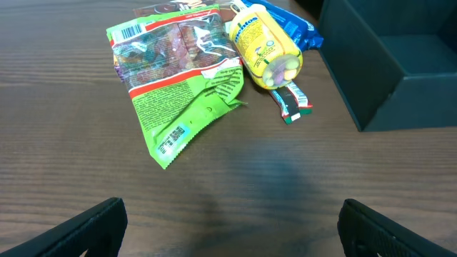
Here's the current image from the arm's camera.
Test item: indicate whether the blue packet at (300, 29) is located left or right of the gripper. right
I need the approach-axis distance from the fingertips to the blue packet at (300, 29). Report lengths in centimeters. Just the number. 26.3
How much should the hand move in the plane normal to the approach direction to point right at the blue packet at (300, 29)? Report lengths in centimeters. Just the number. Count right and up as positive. [9.4, 5.6]
